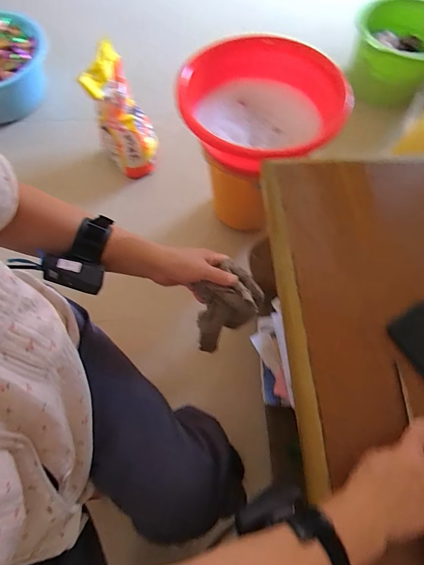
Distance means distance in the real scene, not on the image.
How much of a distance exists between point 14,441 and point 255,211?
36.16 inches

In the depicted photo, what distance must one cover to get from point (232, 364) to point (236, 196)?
0.512 meters

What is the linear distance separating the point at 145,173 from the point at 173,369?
661 millimetres

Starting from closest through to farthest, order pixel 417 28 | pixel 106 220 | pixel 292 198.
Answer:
pixel 106 220 < pixel 292 198 < pixel 417 28

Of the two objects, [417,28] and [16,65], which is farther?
[417,28]

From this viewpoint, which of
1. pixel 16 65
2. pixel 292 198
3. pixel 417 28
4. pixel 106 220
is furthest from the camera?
pixel 417 28

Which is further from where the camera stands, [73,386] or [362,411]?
[362,411]

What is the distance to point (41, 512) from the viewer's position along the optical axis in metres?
0.337

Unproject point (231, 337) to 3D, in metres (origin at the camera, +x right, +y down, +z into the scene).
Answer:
(0.060, 0.170, 1.072)

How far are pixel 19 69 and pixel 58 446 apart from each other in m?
1.295

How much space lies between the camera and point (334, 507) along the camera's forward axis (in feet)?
1.142

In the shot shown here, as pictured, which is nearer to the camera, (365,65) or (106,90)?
(106,90)

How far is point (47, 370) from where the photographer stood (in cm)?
30.9

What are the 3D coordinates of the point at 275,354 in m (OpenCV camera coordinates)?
(0.148, 0.168, 0.802)

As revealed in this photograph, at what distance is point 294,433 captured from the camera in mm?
760

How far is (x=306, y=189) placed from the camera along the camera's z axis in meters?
0.566

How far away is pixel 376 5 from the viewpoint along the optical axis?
4.352ft

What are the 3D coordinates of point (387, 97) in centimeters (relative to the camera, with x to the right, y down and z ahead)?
(66.1, -69.6, 130.2)

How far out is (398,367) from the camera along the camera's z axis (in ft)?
1.514

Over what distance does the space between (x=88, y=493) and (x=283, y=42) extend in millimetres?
984

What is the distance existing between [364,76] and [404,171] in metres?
0.930

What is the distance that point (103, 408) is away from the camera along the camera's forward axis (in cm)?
44.3

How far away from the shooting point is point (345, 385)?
49.6cm
